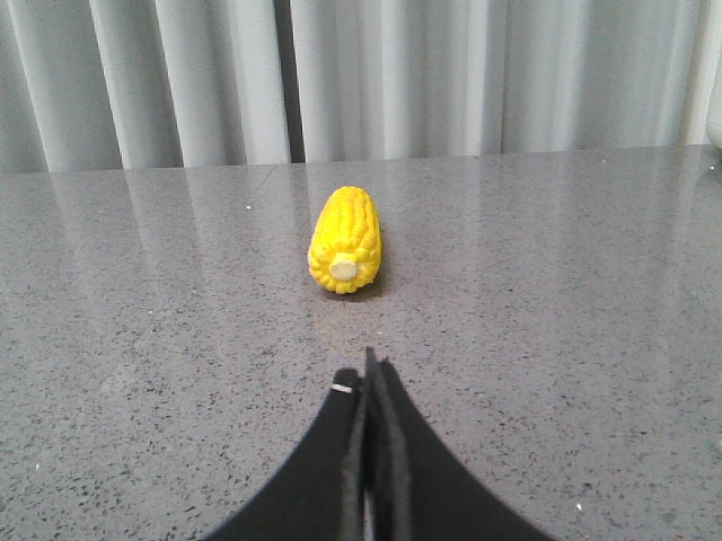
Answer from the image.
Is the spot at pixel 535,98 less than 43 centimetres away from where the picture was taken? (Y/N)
N.
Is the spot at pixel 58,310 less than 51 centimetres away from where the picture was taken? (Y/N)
Y.
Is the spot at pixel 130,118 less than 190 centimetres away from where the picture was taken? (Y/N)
Y.
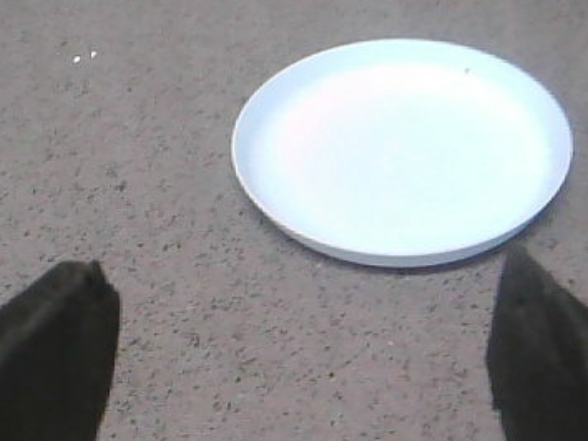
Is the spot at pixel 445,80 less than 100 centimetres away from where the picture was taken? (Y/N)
Y.
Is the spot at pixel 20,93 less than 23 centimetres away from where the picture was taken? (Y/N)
N.
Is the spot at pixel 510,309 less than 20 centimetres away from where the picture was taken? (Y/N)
Y.
